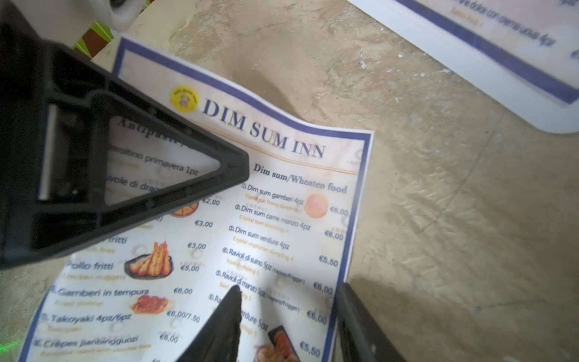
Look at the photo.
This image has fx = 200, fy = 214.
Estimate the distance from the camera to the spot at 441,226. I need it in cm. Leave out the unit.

9.6

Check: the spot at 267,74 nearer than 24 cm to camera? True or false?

true

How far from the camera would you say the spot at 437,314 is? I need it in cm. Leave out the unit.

8.6

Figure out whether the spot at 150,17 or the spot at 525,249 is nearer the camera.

spot at 525,249

